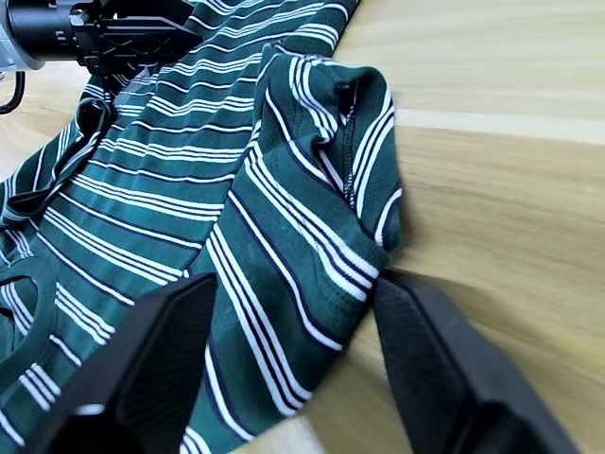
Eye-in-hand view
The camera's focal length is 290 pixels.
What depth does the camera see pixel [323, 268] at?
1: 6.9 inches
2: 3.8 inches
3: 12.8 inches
2
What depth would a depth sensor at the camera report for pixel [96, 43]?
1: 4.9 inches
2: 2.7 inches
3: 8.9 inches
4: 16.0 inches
3
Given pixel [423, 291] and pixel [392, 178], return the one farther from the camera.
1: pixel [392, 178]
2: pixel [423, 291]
1
